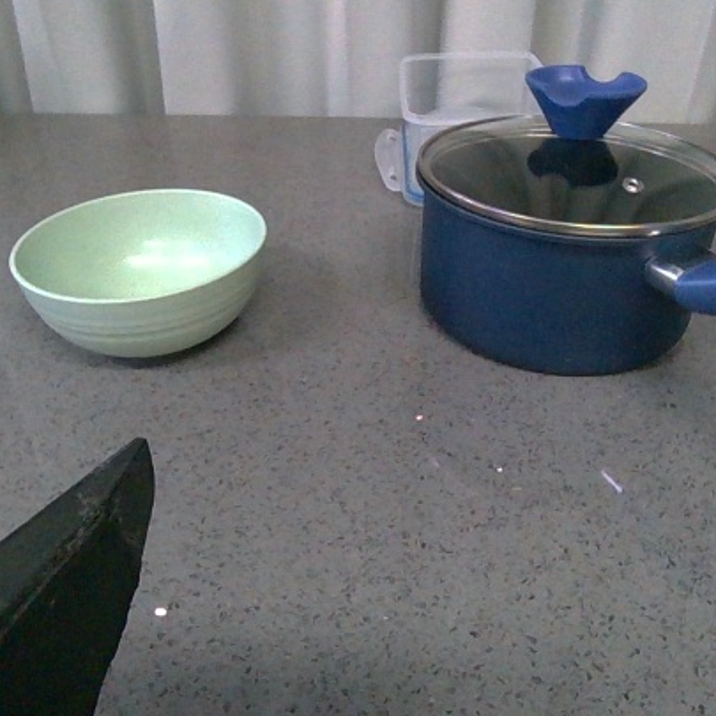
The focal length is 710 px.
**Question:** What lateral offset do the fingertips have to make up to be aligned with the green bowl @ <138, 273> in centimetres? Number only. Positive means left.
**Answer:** 14.8

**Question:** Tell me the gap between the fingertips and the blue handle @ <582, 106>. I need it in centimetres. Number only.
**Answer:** 28.8

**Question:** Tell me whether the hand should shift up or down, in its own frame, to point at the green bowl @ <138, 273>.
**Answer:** down

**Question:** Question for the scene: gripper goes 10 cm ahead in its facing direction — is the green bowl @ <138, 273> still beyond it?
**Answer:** yes

